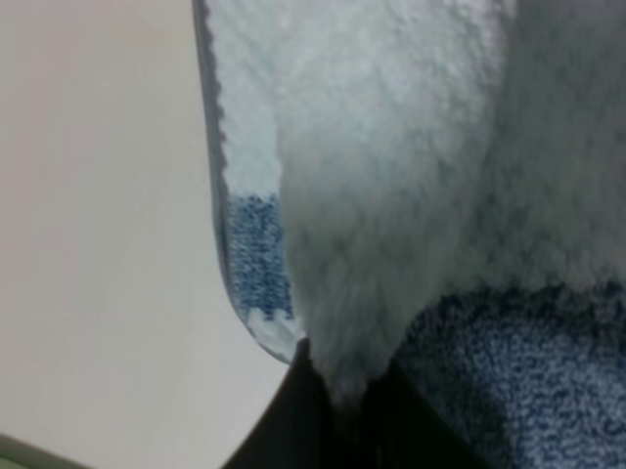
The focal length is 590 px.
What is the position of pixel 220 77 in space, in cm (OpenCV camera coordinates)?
(-3.4, -5.6, 20.6)

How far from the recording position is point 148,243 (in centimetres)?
23.9

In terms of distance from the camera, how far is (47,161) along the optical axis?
0.247 meters

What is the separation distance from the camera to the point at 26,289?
271mm

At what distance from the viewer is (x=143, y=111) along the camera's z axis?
225 millimetres

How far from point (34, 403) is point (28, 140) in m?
0.128

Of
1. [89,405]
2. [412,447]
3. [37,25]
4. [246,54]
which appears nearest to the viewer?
[412,447]

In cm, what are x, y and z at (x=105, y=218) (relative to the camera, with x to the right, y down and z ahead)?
(-8.7, -0.8, 24.4)

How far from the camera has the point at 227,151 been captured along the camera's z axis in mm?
213

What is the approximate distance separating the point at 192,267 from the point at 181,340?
33 mm

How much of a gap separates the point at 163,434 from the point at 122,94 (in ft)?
0.474

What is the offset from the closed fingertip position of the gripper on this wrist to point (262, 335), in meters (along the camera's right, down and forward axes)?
(-0.024, 0.005, 0.092)

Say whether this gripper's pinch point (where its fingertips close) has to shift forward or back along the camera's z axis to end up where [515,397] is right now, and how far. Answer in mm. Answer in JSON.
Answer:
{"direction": "forward", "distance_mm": 28}

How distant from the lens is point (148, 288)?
24.4cm

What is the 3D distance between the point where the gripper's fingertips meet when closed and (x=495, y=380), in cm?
5.2

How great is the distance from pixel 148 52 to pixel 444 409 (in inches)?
6.30

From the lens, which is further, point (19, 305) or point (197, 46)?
point (19, 305)

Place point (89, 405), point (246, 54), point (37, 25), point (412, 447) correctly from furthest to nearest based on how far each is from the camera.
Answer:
point (89, 405) > point (37, 25) > point (246, 54) > point (412, 447)

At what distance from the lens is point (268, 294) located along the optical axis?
0.698 ft

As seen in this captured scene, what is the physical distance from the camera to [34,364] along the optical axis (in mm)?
281

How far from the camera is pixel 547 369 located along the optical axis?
150mm

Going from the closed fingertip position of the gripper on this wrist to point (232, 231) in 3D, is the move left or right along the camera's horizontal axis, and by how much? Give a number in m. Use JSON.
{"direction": "left", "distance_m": 0.035}

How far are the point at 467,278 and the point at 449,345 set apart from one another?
0.062 feet

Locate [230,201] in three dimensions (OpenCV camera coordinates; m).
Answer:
(-0.032, -0.013, 0.217)

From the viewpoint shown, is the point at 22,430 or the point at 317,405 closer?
the point at 317,405

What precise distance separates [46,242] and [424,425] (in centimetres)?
21.8

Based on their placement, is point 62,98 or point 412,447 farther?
point 62,98
